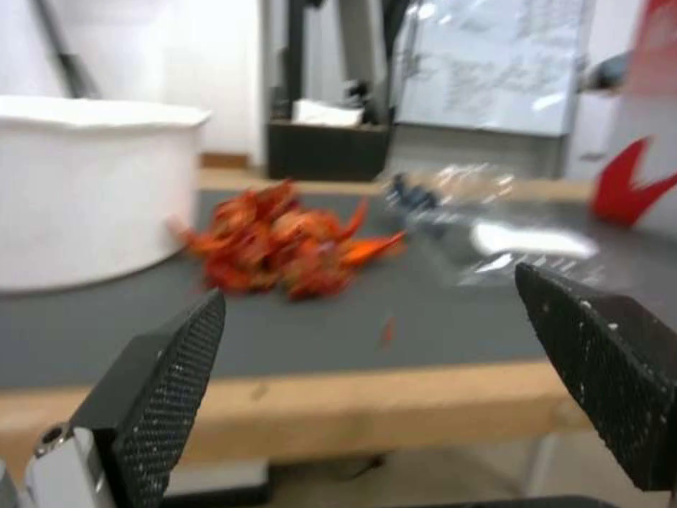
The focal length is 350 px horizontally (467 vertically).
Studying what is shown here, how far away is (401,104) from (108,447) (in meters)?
2.686

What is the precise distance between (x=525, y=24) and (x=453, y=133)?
0.783 metres

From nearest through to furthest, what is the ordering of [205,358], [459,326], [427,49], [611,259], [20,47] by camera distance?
[205,358]
[459,326]
[611,259]
[20,47]
[427,49]

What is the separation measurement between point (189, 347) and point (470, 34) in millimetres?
2917

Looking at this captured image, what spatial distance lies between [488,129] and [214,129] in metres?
2.572

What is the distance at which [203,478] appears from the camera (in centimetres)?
98.9

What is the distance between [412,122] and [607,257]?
2.387 m

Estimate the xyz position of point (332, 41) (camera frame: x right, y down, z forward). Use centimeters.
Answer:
(-4.4, -116.1, 254.1)

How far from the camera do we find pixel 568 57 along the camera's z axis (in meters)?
2.725

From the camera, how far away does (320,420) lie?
0.574 feet

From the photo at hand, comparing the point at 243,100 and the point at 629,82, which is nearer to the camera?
the point at 629,82

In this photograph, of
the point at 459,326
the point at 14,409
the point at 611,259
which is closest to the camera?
the point at 14,409

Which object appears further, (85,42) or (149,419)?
(85,42)

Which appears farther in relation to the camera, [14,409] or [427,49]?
[427,49]

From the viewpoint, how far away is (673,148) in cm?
45.9

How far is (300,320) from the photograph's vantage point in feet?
0.783

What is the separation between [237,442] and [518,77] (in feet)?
10.228

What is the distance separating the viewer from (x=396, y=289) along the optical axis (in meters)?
0.287

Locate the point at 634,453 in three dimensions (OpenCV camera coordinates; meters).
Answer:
(0.063, 0.032, 0.074)

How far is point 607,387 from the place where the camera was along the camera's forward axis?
8.0 cm

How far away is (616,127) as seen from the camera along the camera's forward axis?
524 millimetres

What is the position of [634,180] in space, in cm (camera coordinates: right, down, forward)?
(43.0, -8.0, 50.2)

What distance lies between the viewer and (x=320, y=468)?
1.134m
